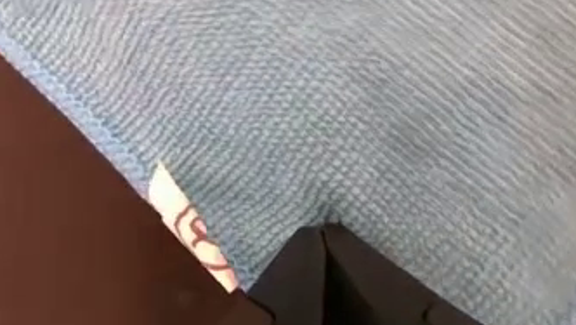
Estimate depth: the spot at pixel (316,306). -> around 0.072 meters
Estimate depth: the spot at pixel (436,101). -> around 0.104 meters
Estimate depth: the spot at pixel (72,145). -> around 0.115 meters
Estimate depth: the spot at pixel (342,183). -> around 0.107 meters
Estimate depth: the spot at pixel (342,101). -> around 0.106 meters
